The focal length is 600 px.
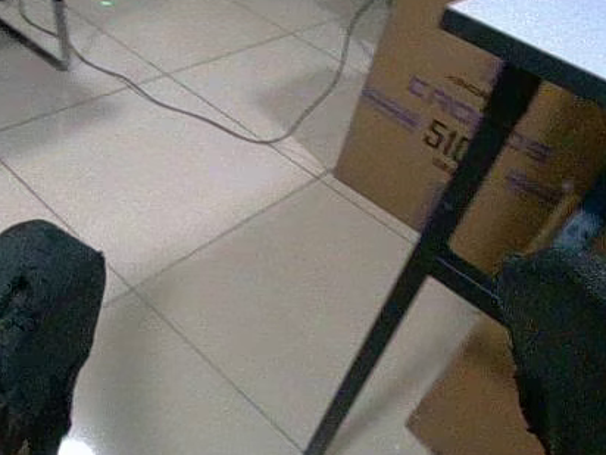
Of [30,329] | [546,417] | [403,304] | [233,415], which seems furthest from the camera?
[233,415]

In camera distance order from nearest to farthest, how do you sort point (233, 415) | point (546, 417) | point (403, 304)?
point (546, 417) < point (403, 304) < point (233, 415)

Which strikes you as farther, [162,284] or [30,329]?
[162,284]

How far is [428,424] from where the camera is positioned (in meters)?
0.948

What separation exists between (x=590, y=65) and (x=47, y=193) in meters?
1.065

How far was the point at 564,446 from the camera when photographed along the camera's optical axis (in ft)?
0.286

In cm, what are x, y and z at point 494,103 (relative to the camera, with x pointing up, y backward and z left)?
(9.4, -46.3, -14.4)

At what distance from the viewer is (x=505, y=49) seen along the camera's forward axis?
1.360ft

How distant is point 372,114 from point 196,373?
0.648 metres

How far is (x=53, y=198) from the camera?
118.3cm

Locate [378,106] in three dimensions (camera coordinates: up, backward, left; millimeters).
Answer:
(251, -1253, -155)

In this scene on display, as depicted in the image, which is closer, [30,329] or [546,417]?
[30,329]

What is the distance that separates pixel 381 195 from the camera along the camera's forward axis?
136.3 cm

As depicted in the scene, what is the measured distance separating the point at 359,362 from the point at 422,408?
31.5 cm

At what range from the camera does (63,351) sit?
0.081 meters

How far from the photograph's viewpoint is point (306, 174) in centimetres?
141.0

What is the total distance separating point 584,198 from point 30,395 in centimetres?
56.5

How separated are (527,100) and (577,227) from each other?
6.75 inches

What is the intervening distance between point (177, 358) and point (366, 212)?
566 mm

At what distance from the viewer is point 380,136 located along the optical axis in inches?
50.62

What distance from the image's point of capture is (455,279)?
1.882ft

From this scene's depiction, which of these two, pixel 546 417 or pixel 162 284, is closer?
pixel 546 417

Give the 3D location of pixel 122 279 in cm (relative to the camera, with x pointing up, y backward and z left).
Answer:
(-9.5, -107.8, 33.2)
